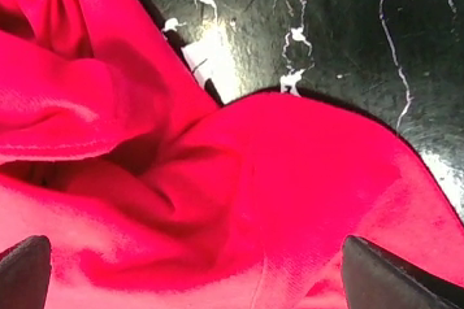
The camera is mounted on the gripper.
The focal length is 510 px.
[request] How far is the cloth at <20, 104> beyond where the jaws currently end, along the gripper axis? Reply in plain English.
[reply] Only counting the approach direction, the cloth at <20, 104> is forward of the fingertip plane by 2.9 inches.
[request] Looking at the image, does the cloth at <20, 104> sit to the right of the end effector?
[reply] no
